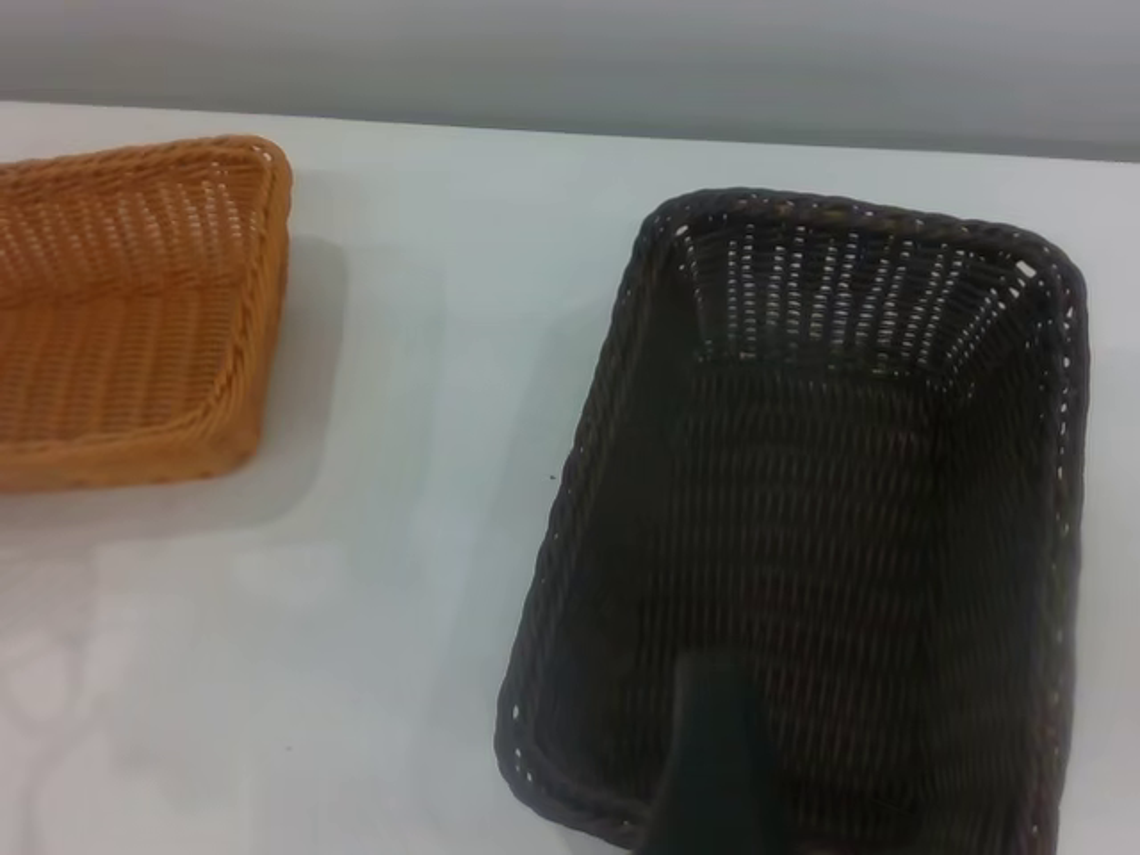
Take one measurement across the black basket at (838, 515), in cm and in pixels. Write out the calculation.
Actual size ≈ 20.3 cm
Edge pixels: (551, 514), (1079, 540)
Size in pixels = sqrt((1079 - 551)^2 + (540 - 514)^2) = 529 px
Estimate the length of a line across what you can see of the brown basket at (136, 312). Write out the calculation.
Actual size ≈ 19.3 cm
Edge pixels: (146, 145), (146, 483)
Size in pixels = 483 - 145 = 338 px
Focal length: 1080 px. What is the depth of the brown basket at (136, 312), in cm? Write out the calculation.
Depth = focal length * actual size / size in pixels = 1080 * 19.3 / 338 = 61.7 cm
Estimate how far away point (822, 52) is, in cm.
70.1
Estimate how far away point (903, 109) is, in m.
0.726
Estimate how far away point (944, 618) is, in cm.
48.5
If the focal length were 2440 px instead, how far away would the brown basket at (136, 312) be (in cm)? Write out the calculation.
Depth = focal length * actual size / size in pixels = 2440 * 19.3 / 338 = 139.3 cm
